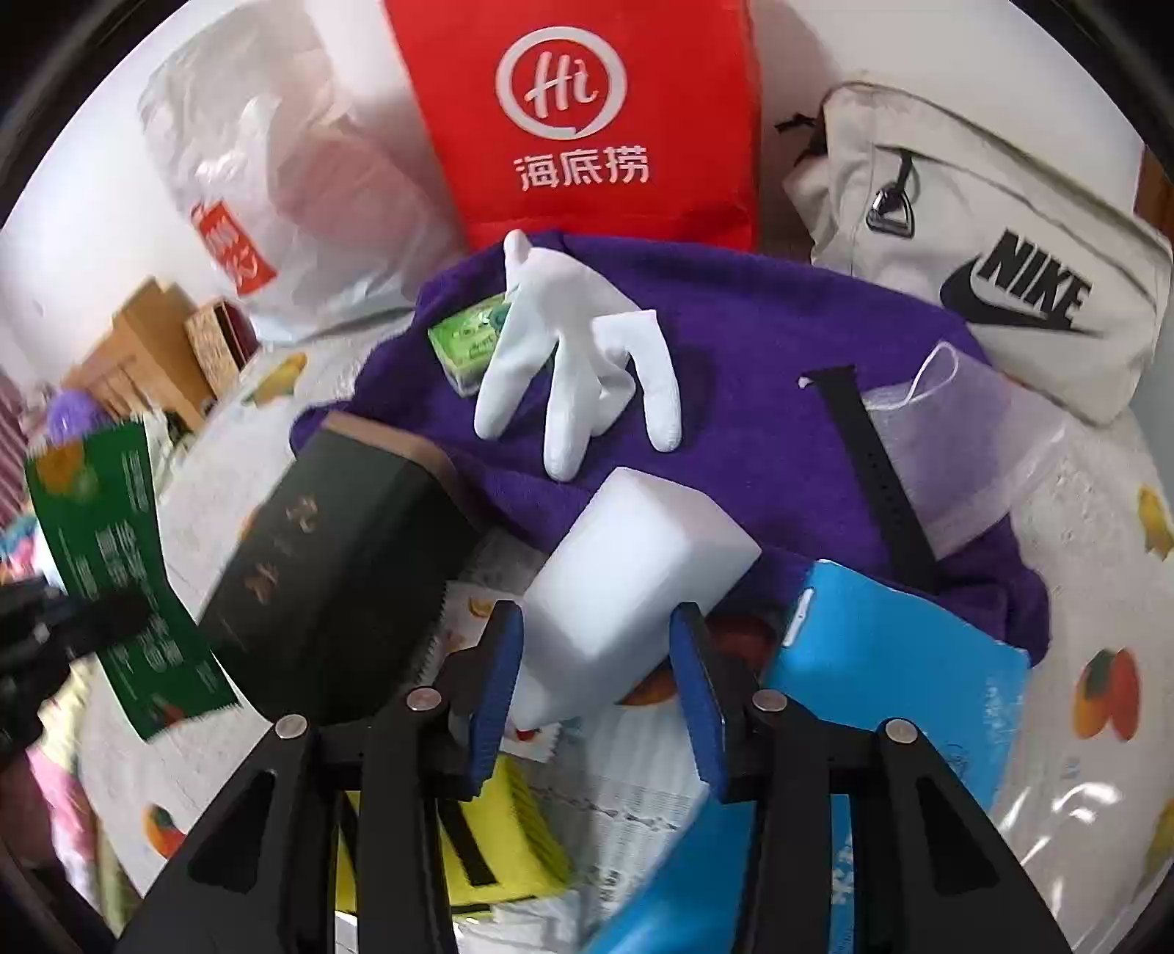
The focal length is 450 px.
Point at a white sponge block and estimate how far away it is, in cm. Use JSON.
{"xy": [650, 544], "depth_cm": 10.5}
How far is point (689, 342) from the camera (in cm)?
25.3
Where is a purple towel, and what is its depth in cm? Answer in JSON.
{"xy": [748, 323], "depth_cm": 25.4}
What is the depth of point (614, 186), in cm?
24.9
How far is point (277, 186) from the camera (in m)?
0.195
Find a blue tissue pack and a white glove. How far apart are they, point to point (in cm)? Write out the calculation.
Blue tissue pack: pixel (866, 654), depth ≈ 9.9 cm
White glove: pixel (564, 306), depth ≈ 20.3 cm
Gap in the image plane ≈ 15.9 cm
Depth gap = 20.3 - 9.9 = 10.4 cm
Distance = √(gap in the image plane² + depth gap²) = √(15.9² + 10.4²) = 19.0 cm
